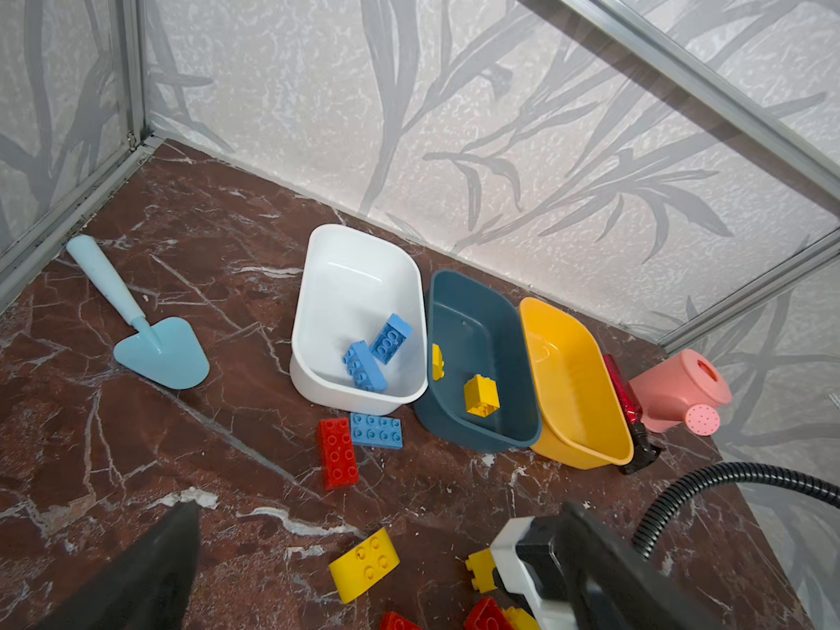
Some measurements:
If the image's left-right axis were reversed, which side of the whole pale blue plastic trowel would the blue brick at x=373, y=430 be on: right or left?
left

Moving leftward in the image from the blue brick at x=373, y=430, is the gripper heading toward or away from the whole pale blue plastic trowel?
toward

